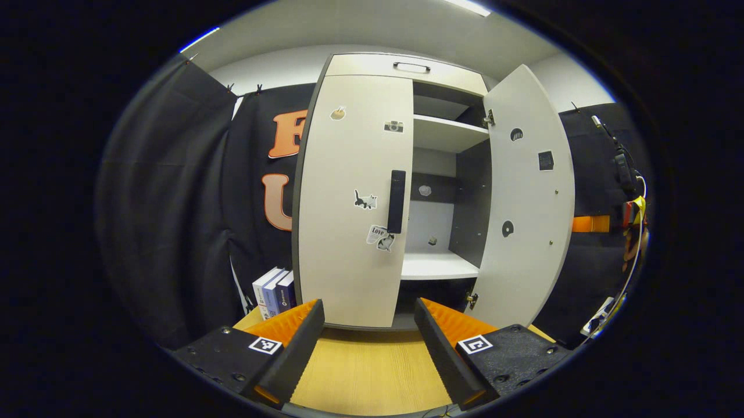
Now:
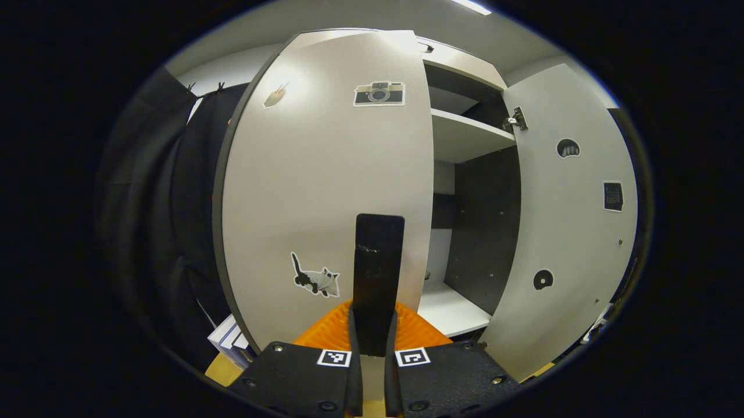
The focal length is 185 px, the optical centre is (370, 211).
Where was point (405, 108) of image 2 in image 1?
[406, 133]
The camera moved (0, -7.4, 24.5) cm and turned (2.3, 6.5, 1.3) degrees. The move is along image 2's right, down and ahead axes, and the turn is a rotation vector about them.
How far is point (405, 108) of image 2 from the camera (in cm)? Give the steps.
Same point in image 1: (406, 133)
Lens distortion: too large to triangulate
Estimated depth ≈ 14.3 cm
